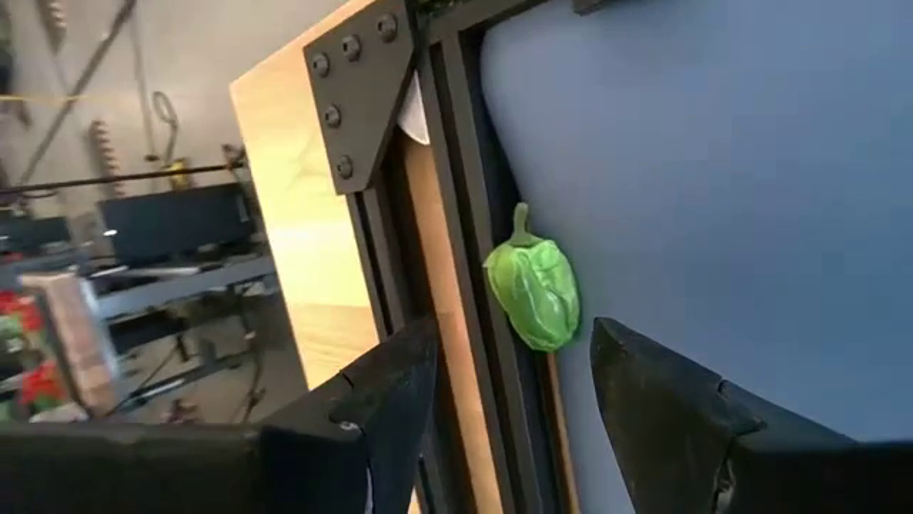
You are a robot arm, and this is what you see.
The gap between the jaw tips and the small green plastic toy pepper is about 31 mm.
